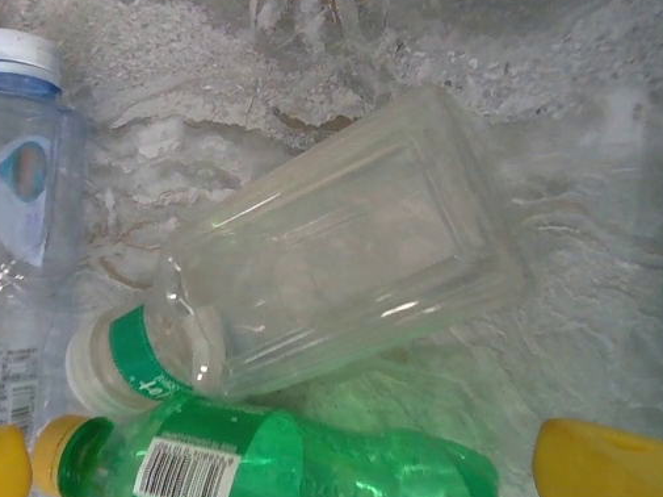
Q1. Measure the sideways offset of the greenish bottle from the jaws. I need it in centimetres. Use a full sentence.
A1. Seen from the wrist camera, the greenish bottle is offset from the fingertips by 2.3 cm to the left.

